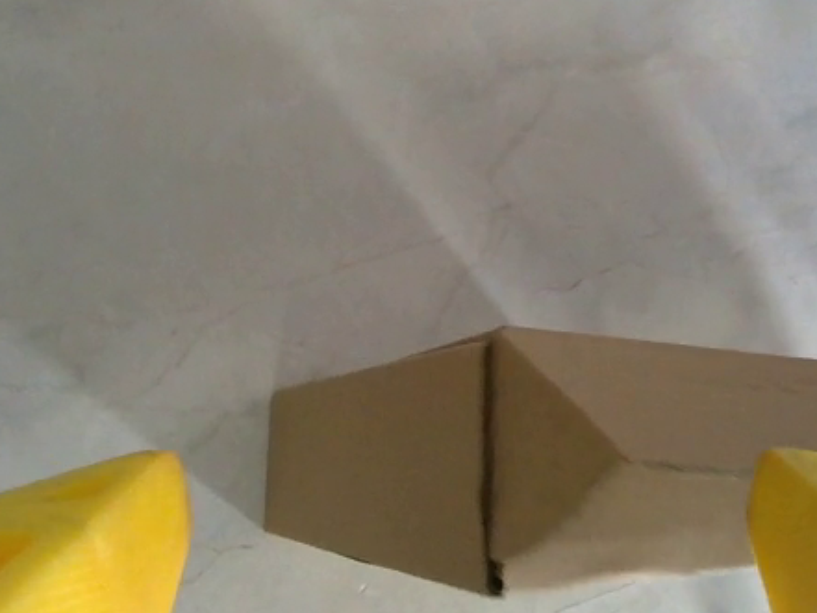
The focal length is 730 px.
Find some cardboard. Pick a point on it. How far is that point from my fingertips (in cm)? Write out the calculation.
Where the fingertips would meet: pixel (467, 490), depth: about 9.3 cm
Cardboard: pixel (495, 462), depth: about 15.2 cm
Ahead = object depth - fingertip depth = 15.2 - 9.3 = 5.9 cm
Right of the fingertips: about 0.6 cm
Down from the fingertips: about 1.6 cm
Straight-line distance = sqrt(ahead^2 + right^2 + down^2) = sqrt(5.9^2 + 0.6^2 + 1.6^2) = 6.1 cm
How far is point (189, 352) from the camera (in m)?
0.270
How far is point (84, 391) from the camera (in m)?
0.248
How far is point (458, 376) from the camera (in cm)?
16.6
